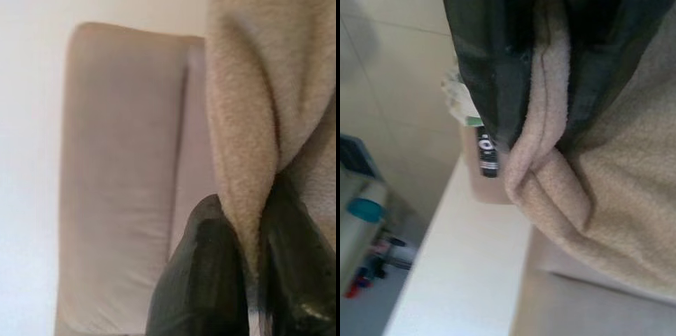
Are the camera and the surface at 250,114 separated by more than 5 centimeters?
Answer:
yes
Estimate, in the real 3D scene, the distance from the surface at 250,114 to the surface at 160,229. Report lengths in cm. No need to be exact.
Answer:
60
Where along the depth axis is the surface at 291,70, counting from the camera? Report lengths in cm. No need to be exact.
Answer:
8
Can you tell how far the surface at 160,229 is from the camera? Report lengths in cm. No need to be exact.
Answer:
66
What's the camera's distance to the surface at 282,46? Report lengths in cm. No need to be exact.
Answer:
8
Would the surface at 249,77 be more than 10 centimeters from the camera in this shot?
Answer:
no
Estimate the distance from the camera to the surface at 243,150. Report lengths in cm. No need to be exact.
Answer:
7
